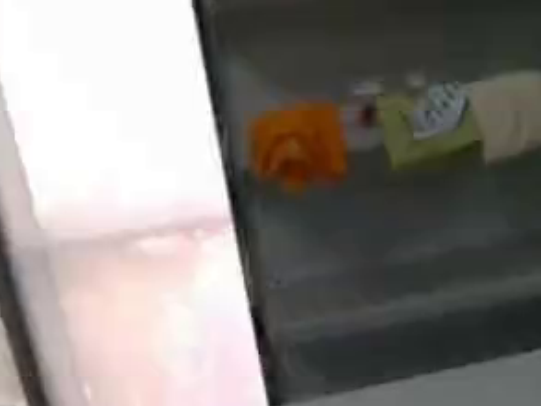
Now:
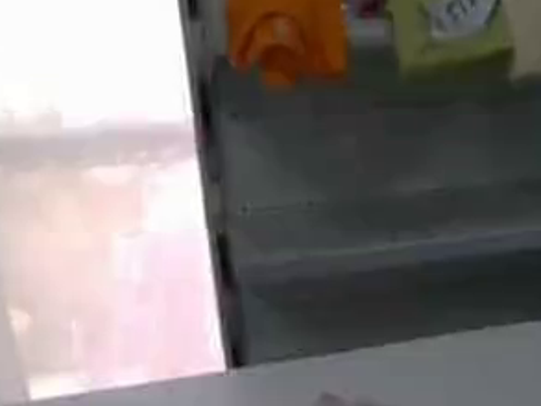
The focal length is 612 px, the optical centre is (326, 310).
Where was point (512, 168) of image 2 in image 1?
[509, 226]
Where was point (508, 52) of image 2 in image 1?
[479, 143]
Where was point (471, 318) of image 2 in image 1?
[486, 360]
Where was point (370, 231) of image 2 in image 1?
[382, 294]
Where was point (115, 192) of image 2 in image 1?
[170, 274]
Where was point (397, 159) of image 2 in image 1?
[406, 228]
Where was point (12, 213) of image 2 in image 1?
[86, 298]
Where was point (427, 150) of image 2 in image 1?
[431, 218]
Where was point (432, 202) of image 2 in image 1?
[438, 262]
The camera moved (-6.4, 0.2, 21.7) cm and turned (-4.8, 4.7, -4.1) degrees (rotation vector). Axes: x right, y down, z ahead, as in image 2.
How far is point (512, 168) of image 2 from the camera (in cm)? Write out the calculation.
Same point in image 1: (509, 226)
Lens distortion: small
Corrected for the turn = (509, 226) rotated by (4.8, -4.7, 4.1) degrees = (465, 187)
Shift in x = 465 - 512 = -47 px
Pixels from centre = 465 - 326 = 139 px
Depth = (focal length * move right - pixels from centre * move ahead) / shift = (612 * (-6.4) - 139 * 21.7) / (-47) = (-3916.8 - 3016.3) / (-47) = -6933.1 / (-47) = 147.5 cm
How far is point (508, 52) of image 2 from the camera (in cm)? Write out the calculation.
Same point in image 1: (479, 143)
Lens distortion: small
Corrected for the turn = (479, 143) rotated by (4.8, -4.7, 4.1) degrees = (443, 100)
Shift in x = 443 - 508 = -65 px
Pixels from centre = 443 - 326 = 117 px
Depth = (focal length * move right - pixels from centre * move ahead) / shift = (612 * (-6.4) - 117 * 21.7) / (-65) = (-3916.8 - 2538.9) / (-65) = -6455.7 / (-65) = 99.3 cm
